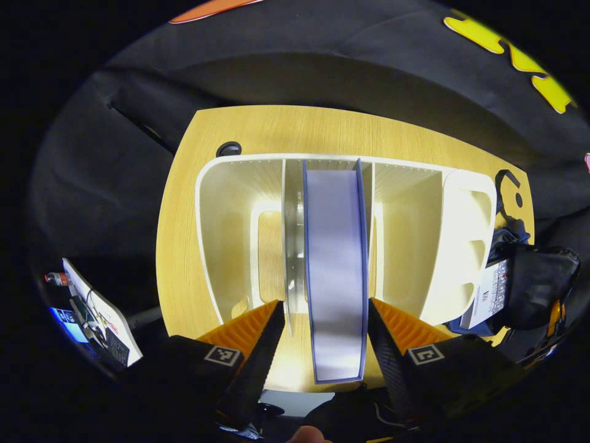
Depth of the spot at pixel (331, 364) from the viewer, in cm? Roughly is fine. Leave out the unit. 10
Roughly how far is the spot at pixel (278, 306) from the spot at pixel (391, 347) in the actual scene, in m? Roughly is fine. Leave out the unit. 0.09
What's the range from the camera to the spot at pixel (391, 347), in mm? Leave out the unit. 73
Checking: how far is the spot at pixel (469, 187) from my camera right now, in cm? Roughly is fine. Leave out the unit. 15
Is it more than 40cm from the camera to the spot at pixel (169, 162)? Yep.
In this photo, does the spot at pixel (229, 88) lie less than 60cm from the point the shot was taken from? Yep.
